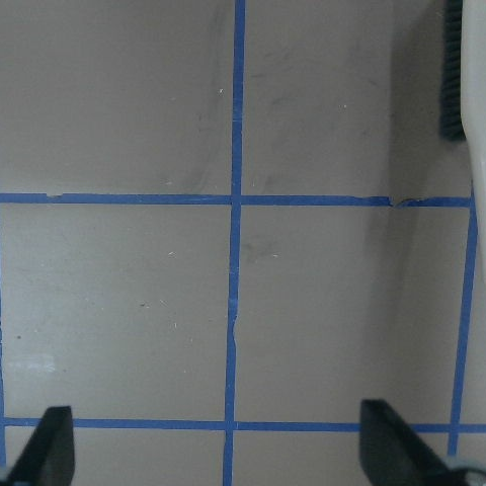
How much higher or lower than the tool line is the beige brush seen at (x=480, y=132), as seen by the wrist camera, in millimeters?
Up by 129 mm.

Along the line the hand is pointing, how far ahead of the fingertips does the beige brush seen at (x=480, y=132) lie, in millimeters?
Approximately 264 mm.

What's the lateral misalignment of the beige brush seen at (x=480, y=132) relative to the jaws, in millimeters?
Right by 248 mm.

